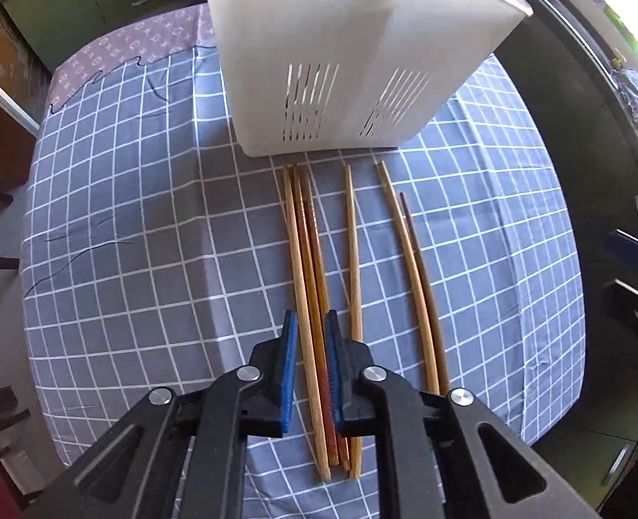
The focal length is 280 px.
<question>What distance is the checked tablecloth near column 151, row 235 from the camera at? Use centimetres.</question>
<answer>The depth is 17.6 centimetres.</answer>
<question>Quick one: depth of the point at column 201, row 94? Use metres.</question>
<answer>Its depth is about 0.194 metres.</answer>
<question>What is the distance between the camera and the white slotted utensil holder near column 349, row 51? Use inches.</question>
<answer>About 3.9 inches from the camera.</answer>
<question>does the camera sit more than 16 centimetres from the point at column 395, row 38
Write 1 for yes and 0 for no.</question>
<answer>0</answer>
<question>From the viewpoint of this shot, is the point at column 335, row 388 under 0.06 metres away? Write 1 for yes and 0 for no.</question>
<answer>0</answer>
